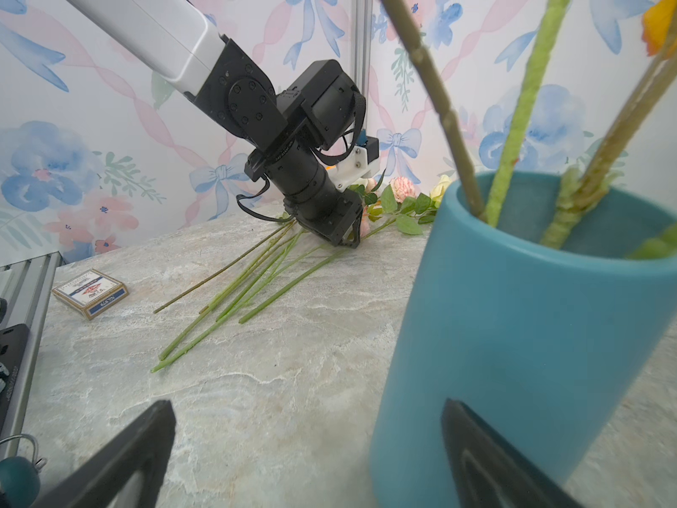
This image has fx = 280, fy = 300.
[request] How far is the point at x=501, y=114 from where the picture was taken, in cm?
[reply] ~54 centimeters
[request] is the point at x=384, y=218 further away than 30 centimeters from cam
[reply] yes
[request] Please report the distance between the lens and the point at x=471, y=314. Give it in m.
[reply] ~0.10 meters
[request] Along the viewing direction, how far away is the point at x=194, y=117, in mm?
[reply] ~543 millimeters
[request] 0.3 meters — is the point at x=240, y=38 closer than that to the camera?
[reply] no
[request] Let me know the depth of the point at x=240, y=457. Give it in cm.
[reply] ~23 centimeters
